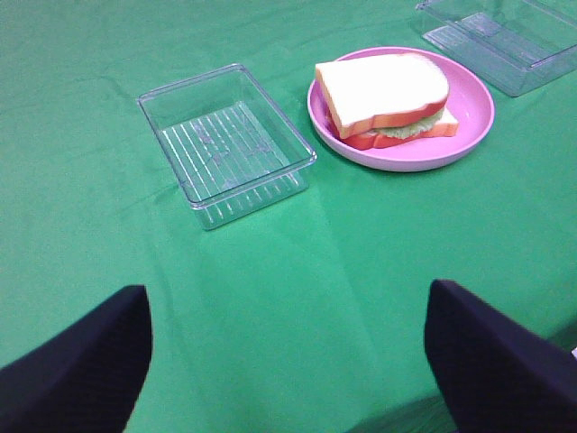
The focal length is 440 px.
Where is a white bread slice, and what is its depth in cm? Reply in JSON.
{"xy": [385, 90], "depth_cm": 49.1}
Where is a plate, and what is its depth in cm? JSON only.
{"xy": [470, 101], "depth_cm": 53.8}
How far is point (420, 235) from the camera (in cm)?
43.1
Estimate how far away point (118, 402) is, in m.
0.10
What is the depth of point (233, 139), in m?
0.53
